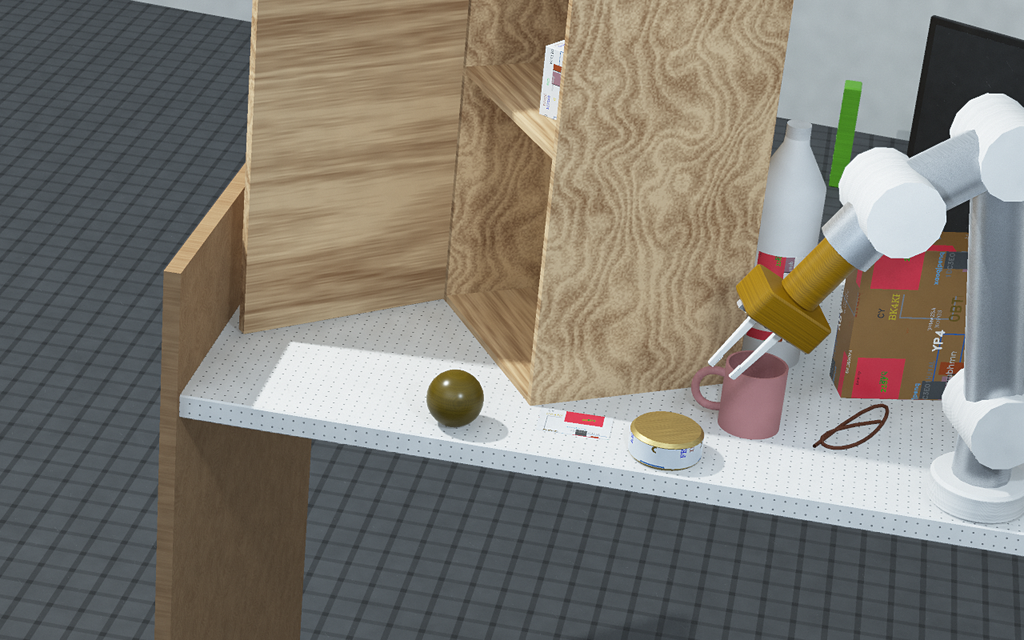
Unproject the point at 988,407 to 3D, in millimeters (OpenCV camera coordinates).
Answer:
(519, 96, 2536)

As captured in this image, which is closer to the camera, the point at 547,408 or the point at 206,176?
the point at 547,408

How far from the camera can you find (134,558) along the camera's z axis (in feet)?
13.466

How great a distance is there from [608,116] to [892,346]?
0.482 meters

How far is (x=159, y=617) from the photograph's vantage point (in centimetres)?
282.0

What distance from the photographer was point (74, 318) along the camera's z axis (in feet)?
16.127

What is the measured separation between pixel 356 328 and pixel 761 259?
507 millimetres

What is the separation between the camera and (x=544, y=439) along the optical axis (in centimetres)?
267.7

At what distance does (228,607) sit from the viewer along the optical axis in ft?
10.256

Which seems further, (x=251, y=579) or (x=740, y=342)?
(x=251, y=579)

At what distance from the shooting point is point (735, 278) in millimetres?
2778

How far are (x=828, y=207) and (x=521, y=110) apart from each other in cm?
320.2

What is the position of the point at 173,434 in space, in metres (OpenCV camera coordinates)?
(-0.394, 0.133, 2.706)

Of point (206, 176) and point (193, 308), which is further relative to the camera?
point (206, 176)

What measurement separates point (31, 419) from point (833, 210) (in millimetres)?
2218

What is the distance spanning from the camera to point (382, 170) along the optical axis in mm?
2844

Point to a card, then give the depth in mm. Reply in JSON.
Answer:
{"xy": [574, 423], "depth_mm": 2716}

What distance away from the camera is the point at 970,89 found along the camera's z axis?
2.940 meters
